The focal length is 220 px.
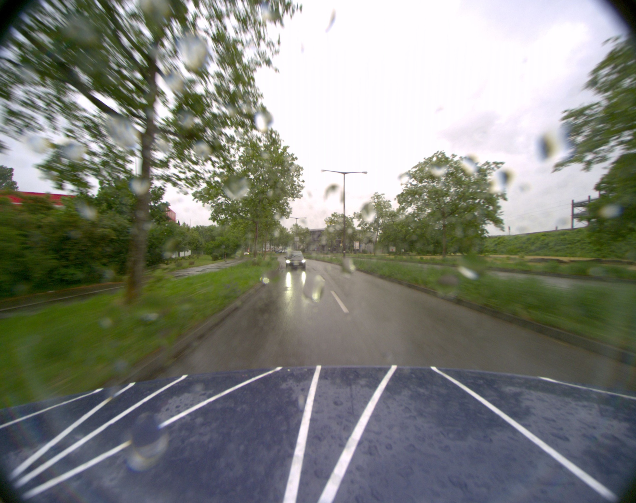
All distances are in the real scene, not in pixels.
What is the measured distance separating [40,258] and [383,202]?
37.2 m

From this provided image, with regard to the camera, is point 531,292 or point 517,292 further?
point 517,292

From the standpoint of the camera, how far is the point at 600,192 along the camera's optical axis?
79.0 feet

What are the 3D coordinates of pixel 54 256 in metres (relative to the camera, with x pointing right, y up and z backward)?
(-10.96, -0.09, -9.26)

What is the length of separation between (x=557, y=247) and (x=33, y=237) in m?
62.3

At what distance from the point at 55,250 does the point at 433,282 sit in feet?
50.1

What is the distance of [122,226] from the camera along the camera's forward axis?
40.8ft

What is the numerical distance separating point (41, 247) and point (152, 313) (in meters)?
9.37

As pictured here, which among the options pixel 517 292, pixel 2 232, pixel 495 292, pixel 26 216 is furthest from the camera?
pixel 26 216

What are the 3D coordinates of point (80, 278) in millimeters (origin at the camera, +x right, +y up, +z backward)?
(-10161, -1052, -9493)

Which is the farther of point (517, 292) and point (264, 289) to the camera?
point (264, 289)

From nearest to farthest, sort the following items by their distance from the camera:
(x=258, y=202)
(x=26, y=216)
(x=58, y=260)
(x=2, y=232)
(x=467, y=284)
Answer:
(x=467, y=284) < (x=2, y=232) < (x=58, y=260) < (x=26, y=216) < (x=258, y=202)

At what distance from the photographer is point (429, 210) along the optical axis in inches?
960

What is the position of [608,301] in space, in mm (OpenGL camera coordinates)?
(4650, -760, -3592)

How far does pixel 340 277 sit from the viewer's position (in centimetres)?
1371

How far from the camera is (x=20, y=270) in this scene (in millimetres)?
7893

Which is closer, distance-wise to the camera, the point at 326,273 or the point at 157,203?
the point at 326,273

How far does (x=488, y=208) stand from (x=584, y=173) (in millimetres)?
9033

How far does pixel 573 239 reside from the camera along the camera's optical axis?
40.3 meters

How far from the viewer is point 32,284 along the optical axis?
29.8 feet

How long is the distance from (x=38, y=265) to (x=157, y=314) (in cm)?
814

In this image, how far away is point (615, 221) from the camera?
21228 millimetres

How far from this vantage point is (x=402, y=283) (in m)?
9.51
